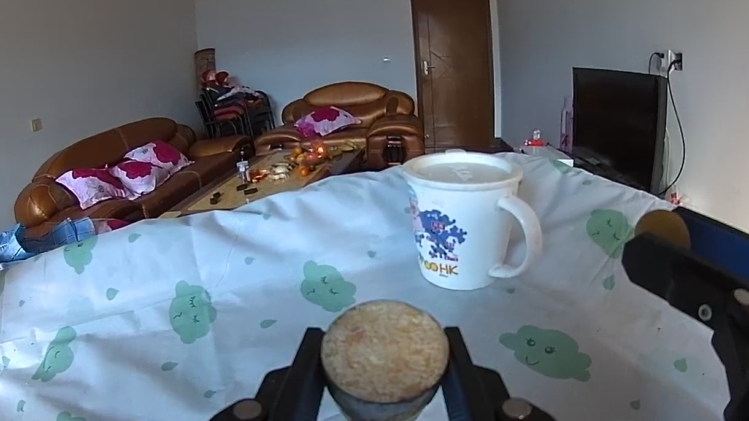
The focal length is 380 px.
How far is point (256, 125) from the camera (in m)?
3.736
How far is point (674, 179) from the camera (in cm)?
108.3
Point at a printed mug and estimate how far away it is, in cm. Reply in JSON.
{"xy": [465, 201], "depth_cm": 26.2}
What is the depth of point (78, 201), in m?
1.722
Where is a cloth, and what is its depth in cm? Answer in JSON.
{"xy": [159, 323], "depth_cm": 27.5}
